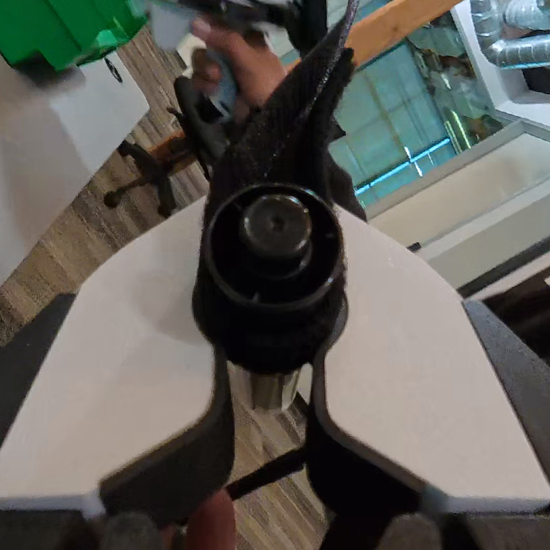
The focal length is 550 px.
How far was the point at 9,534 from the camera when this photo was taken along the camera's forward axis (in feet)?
0.205

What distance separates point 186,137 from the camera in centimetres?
265.6

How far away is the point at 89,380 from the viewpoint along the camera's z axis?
0.080 metres

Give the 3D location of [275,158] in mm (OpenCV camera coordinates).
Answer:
(0, -21, 95)

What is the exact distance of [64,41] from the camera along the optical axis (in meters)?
0.370

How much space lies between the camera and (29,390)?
7.8cm

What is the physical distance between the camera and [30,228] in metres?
0.300

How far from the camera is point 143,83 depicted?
4.191m

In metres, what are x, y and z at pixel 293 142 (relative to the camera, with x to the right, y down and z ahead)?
(0.004, -0.024, 0.095)

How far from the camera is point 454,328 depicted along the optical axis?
88 millimetres

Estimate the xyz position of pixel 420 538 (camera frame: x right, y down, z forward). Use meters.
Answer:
(0.016, 0.028, 0.061)

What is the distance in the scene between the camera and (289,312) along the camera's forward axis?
8.1 centimetres
